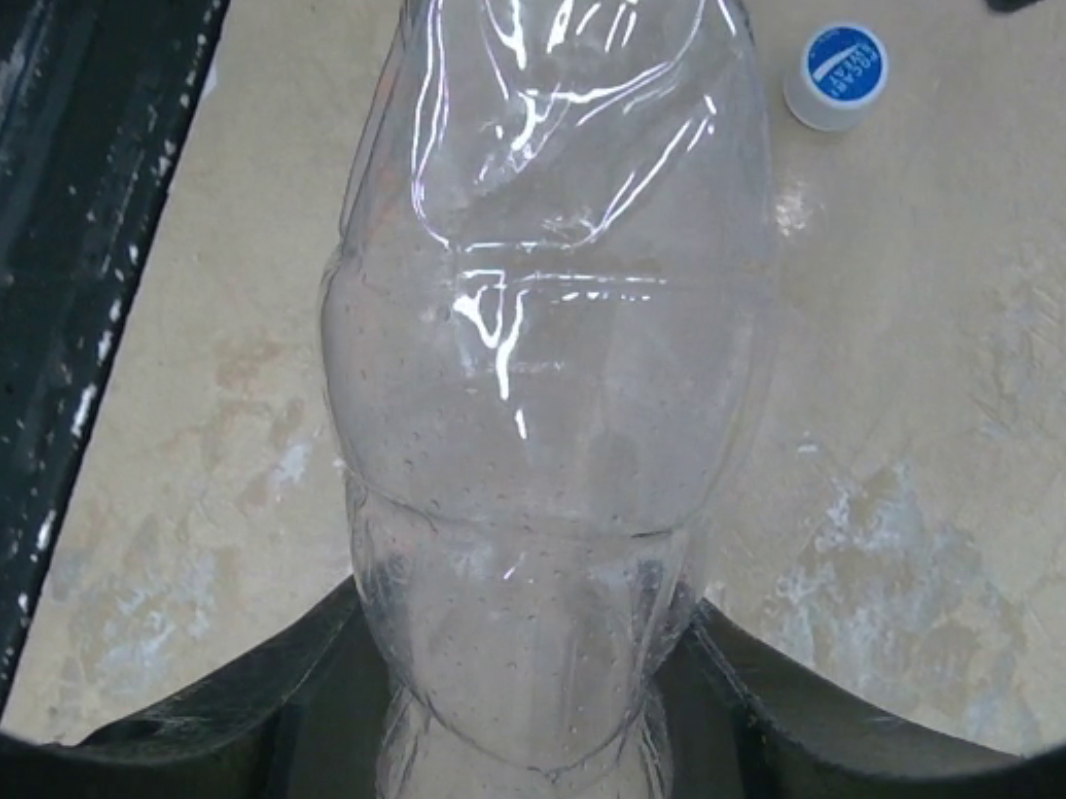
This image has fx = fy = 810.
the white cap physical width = 2.8 centimeters
